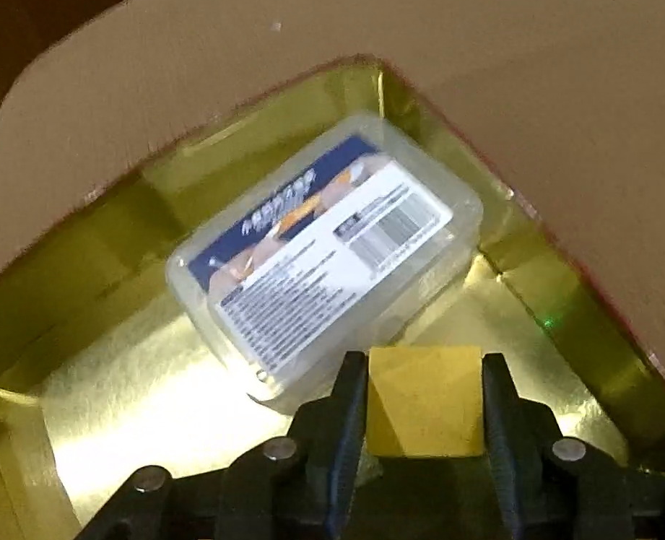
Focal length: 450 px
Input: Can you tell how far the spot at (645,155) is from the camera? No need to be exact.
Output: roughly 0.15 m
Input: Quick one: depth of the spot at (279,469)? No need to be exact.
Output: roughly 0.07 m
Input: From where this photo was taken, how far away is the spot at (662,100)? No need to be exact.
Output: roughly 0.15 m
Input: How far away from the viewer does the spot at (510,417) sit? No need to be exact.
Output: roughly 0.08 m
